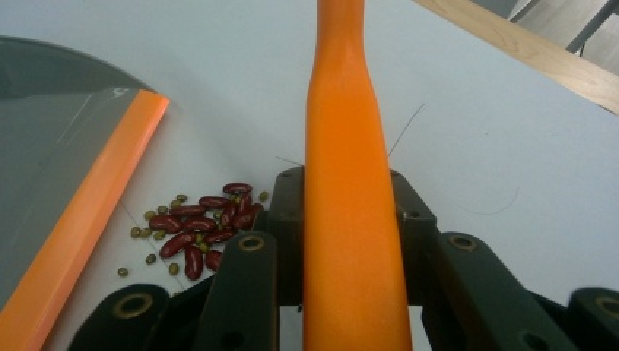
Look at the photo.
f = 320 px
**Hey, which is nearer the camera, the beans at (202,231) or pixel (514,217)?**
The beans at (202,231).

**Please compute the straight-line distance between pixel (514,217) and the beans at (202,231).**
~0.171 m.

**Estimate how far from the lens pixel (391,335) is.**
~0.063 m.

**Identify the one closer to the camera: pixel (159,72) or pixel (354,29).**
Pixel (354,29).

